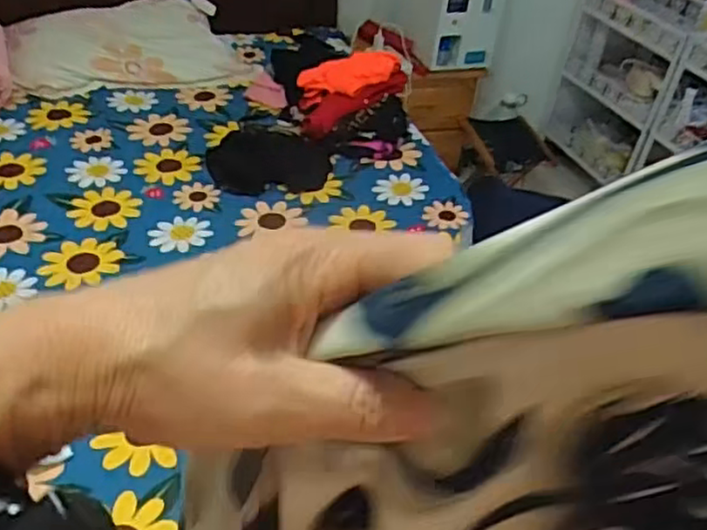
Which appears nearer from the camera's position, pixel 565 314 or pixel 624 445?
pixel 565 314

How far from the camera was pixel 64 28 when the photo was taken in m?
2.095

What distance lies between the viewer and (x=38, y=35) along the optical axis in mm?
2064

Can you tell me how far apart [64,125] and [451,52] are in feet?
4.629

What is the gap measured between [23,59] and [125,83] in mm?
302

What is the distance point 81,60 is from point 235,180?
2.424ft

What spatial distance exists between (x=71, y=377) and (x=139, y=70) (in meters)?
2.028

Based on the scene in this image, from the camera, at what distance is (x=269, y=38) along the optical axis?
247.7 cm

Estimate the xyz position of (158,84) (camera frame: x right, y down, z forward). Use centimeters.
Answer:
(-59.4, -54.7, 205.1)

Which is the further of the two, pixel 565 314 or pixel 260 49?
pixel 260 49

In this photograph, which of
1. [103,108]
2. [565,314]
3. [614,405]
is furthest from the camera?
[103,108]

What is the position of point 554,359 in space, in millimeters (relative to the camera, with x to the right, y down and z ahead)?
(60, 28, 207)

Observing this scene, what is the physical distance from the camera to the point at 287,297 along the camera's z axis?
0.198m

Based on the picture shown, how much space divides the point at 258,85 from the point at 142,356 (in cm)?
203.6

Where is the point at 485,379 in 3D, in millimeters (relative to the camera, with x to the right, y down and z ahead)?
(41, 36, 214)

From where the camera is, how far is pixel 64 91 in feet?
6.415

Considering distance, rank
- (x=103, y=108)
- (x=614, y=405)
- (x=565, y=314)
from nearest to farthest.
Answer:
(x=565, y=314) → (x=614, y=405) → (x=103, y=108)

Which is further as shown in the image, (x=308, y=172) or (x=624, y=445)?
(x=308, y=172)

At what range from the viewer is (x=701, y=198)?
160mm

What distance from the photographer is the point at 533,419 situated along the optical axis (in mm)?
221

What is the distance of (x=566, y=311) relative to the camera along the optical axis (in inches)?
6.65

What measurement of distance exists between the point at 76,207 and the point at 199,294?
4.801 ft

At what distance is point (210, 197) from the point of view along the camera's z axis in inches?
64.44
